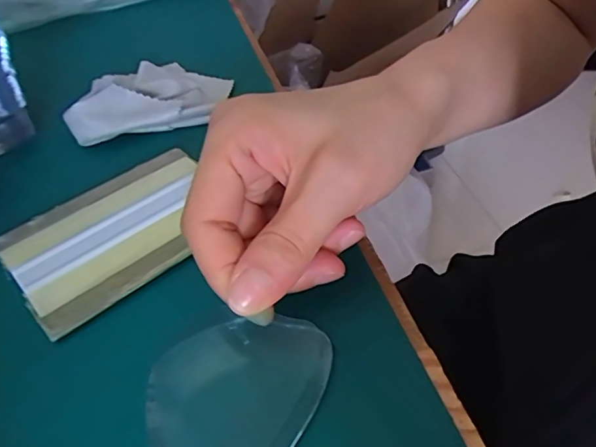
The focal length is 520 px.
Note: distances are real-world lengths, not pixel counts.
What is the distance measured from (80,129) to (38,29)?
20.6 cm

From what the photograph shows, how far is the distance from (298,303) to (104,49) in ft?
1.294

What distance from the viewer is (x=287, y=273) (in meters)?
0.183

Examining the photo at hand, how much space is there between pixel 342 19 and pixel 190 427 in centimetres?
100.0

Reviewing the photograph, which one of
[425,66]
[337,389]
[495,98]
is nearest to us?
[337,389]

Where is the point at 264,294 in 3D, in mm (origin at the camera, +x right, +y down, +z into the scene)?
(-11, 25, 182)

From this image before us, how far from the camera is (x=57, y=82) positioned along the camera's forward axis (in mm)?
499

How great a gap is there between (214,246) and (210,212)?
13 millimetres

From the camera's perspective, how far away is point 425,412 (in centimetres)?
17.1

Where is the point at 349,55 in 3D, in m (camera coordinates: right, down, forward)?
(0.110, -0.361, 1.104)

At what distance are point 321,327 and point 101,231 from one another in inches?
4.59

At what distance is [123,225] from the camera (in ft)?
0.798

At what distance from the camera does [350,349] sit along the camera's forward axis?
7.39 inches

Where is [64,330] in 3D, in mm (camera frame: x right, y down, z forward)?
(-91, 42, 206)

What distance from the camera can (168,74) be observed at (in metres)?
0.333

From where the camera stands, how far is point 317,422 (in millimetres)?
173

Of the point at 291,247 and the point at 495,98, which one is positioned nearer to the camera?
the point at 291,247

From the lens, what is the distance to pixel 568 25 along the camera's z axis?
310 millimetres

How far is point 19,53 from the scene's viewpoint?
451 millimetres

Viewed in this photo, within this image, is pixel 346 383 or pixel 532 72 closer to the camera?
pixel 346 383

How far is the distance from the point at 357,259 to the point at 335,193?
0.038 metres

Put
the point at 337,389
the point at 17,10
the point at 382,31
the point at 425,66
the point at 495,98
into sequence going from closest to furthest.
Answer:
the point at 337,389, the point at 425,66, the point at 495,98, the point at 17,10, the point at 382,31

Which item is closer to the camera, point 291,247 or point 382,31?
point 291,247
